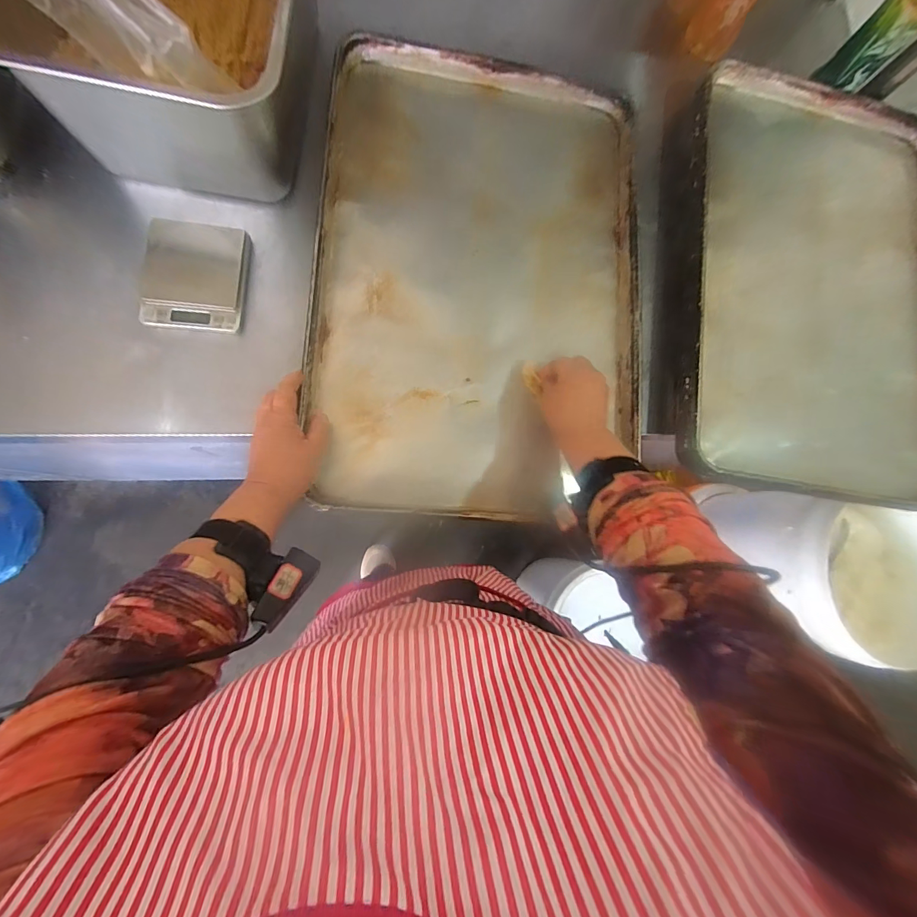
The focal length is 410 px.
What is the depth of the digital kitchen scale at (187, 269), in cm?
47.2
